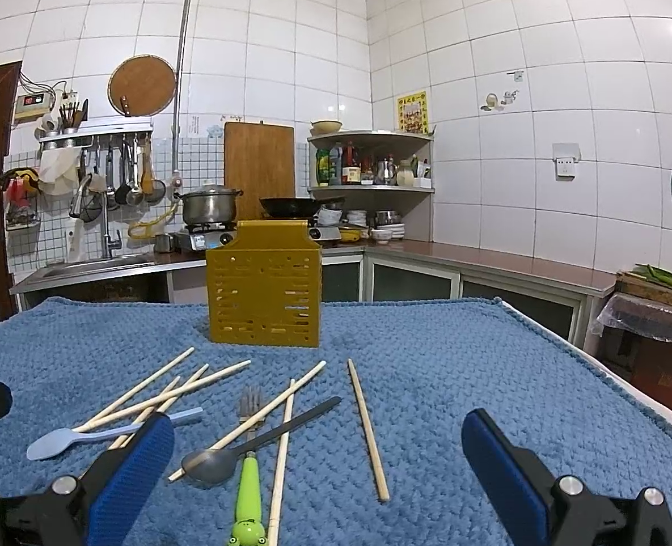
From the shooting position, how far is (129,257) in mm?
1401

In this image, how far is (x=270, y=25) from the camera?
1791 millimetres

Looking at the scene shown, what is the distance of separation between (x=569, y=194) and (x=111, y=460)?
5.790 ft

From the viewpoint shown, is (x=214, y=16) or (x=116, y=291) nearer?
(x=116, y=291)

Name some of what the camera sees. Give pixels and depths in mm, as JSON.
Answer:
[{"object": "green frog-handled fork", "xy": [249, 487], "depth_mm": 191}, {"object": "dark grey spoon", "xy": [246, 445], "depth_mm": 238}, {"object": "single chopstick", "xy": [367, 429], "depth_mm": 269}, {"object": "yellow slotted holder", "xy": [265, 292], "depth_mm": 448}]

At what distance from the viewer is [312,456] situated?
24.1 cm

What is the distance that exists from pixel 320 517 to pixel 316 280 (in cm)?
30.4

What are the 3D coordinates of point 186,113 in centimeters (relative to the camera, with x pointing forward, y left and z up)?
(161.1, 77.5, 87.7)

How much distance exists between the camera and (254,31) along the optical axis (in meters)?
1.744

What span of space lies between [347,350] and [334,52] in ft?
7.649

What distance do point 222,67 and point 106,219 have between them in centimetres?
106.4

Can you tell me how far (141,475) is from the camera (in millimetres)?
72

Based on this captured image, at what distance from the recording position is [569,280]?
945 millimetres

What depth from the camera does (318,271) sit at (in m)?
0.444

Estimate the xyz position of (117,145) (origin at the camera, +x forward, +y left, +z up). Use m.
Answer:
(1.385, 1.044, 0.653)

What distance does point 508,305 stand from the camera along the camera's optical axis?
65.7cm

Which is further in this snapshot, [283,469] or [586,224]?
[586,224]

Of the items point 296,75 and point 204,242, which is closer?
point 204,242
